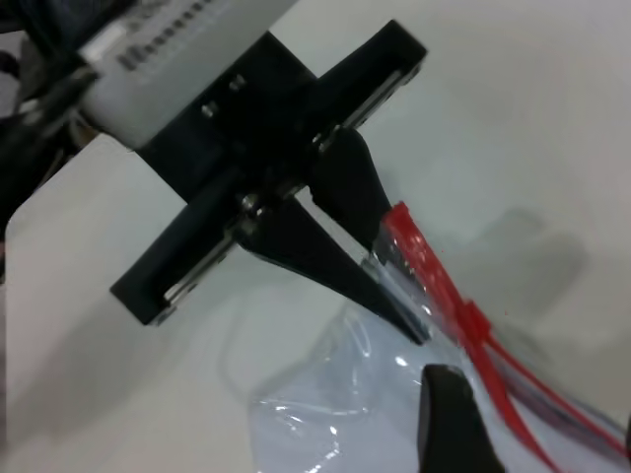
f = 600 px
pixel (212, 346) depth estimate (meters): 0.409
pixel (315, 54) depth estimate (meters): 0.529
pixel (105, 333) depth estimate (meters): 0.484
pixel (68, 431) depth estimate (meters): 0.446
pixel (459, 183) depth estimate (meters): 0.366
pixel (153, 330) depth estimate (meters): 0.453
